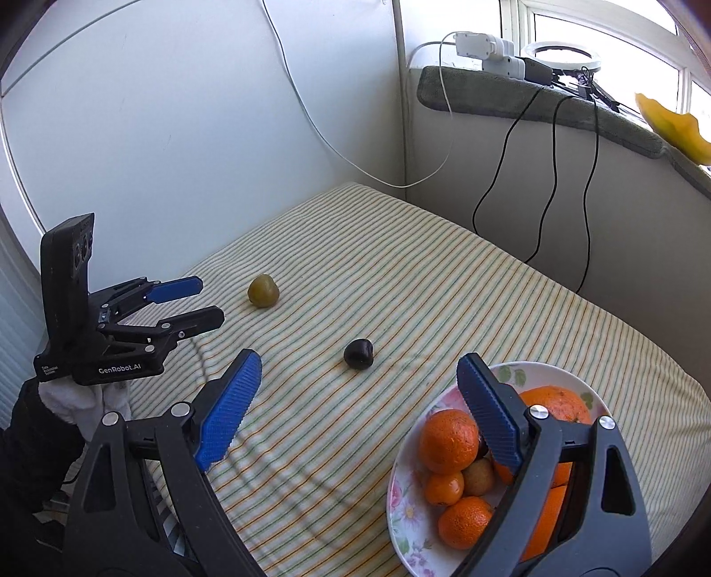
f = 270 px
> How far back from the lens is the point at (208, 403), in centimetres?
7.3cm
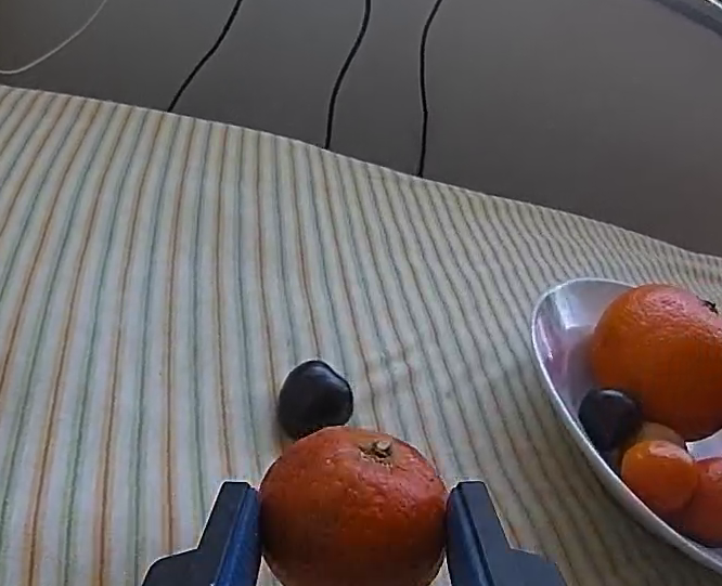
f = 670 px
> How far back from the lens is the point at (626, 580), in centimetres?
20.4cm
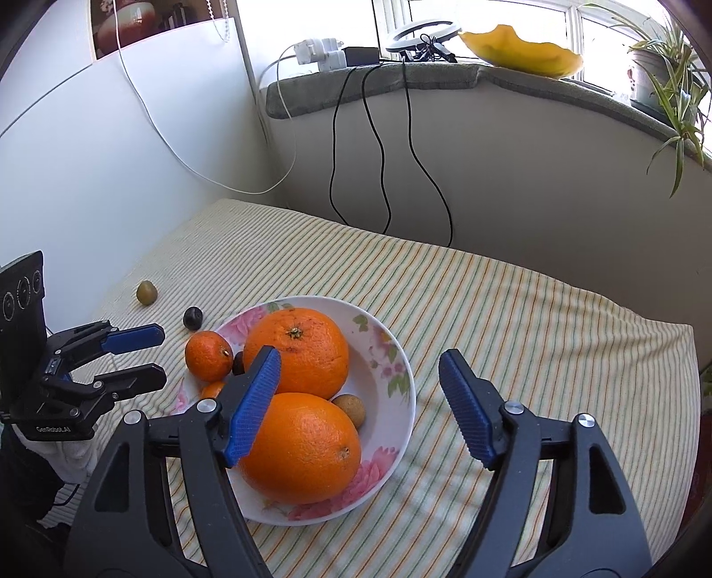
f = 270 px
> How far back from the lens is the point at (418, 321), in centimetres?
23.3cm
